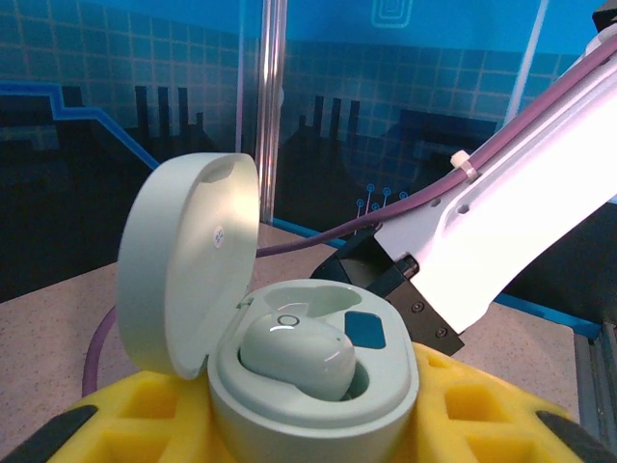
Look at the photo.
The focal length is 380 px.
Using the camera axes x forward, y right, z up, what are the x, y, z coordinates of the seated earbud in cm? (6.2, -0.2, -2.0)
